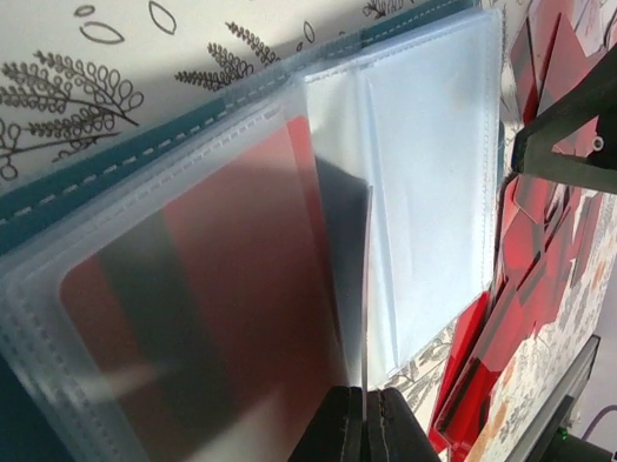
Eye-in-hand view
the point at (563, 422) depth from viewpoint:
562 mm.
the point at (479, 166) depth:
151 mm.
depth at the point at (396, 367):
152 mm.
more distant: the point at (483, 72) or the point at (574, 172):
The point at (574, 172).
the point at (88, 393) → the point at (563, 422) length:
623 mm.
distance from the point at (483, 72) to the point at (396, 367):
89 mm.
farther of the point at (330, 78) and the point at (88, 393):
The point at (330, 78).
